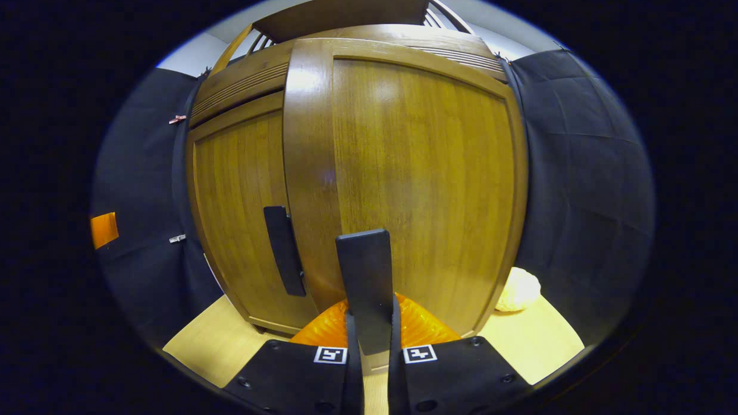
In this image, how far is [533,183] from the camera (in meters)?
0.79

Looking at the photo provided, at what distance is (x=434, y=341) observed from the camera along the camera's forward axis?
0.07 meters

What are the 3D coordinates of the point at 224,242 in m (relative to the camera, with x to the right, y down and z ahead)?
(-0.254, 0.068, 0.261)

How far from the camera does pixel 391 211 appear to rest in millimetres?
147

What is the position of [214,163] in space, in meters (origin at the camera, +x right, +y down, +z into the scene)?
(-0.251, -0.083, 0.228)

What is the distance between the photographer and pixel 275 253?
213 millimetres

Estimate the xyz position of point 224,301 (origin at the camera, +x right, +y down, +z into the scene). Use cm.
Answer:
(-54.8, 39.4, 48.2)

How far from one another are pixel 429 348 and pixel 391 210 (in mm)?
111

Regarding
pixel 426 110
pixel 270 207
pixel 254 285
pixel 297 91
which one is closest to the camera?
pixel 297 91

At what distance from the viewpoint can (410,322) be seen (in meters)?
0.09

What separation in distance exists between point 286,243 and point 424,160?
182 mm

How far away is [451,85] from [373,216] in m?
0.15

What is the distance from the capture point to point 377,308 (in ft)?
0.35

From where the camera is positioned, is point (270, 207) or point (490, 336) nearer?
point (270, 207)

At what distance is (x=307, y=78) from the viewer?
0.10 metres

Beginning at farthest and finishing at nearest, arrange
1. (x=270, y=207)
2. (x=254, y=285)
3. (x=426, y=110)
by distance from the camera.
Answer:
1. (x=254, y=285)
2. (x=270, y=207)
3. (x=426, y=110)

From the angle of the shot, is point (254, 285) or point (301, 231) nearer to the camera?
point (301, 231)

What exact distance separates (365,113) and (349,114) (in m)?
0.01

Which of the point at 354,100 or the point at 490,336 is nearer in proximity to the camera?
the point at 354,100

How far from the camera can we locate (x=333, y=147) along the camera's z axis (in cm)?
11.9

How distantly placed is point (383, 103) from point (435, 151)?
6.0 centimetres

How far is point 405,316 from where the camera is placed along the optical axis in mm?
97
